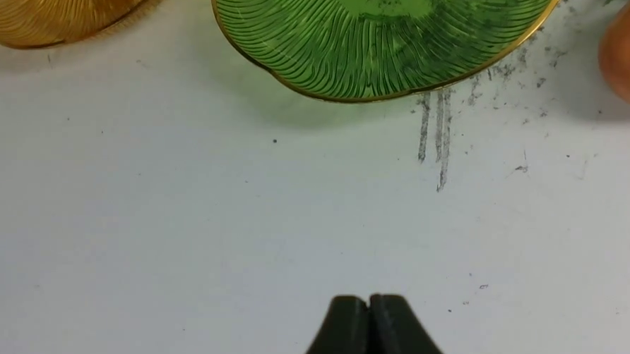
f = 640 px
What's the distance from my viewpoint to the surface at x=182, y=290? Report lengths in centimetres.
Roughly 42.9 centimetres
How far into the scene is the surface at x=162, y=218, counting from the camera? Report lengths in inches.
Roughly 17.7 inches
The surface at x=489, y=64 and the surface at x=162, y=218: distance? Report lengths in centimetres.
Roughly 24.2 centimetres
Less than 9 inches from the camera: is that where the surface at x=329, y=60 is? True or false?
False
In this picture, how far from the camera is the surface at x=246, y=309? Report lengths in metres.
Roughly 0.408 metres
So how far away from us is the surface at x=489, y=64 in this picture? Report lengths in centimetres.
Roughly 34.7 centimetres
